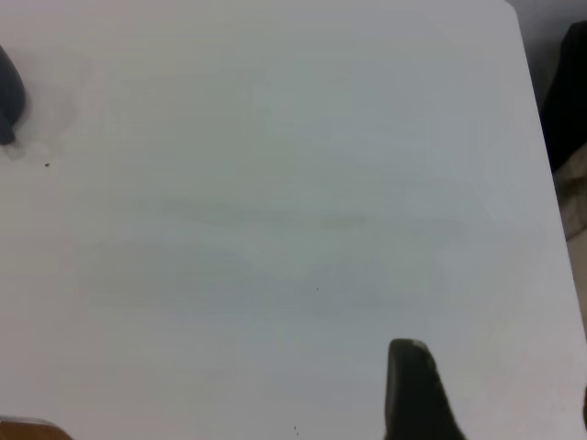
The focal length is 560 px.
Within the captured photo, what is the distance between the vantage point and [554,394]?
0.474 meters

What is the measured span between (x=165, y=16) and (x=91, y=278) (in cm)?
35.1

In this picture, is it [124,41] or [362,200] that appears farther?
[124,41]

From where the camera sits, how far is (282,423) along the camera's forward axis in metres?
0.447

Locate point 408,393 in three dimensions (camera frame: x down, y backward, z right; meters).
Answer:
(0.035, -0.111, 0.023)

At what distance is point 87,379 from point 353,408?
21.7cm

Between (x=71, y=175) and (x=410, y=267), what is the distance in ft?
1.126

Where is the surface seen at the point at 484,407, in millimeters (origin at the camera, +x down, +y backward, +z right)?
(155, -464, 157)

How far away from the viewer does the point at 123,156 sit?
1.879ft

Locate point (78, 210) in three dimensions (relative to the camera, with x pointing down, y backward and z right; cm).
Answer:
(-0.9, -53.7, -20.6)

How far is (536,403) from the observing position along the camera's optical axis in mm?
469

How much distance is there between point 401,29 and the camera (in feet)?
2.287

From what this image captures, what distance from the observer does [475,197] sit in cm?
57.4

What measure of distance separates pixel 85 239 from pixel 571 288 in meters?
0.456

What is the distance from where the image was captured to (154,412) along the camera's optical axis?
1.460ft

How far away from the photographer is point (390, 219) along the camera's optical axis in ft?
1.816

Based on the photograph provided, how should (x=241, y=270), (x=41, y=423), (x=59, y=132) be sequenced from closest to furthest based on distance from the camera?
(x=41, y=423) → (x=241, y=270) → (x=59, y=132)

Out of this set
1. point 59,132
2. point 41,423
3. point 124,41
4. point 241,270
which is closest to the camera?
point 41,423

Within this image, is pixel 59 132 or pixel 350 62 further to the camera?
pixel 350 62

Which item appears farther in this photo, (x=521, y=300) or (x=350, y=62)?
(x=350, y=62)

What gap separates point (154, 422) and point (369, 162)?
32.6 centimetres

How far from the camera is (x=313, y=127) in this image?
60.9cm

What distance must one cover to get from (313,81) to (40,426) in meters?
0.441
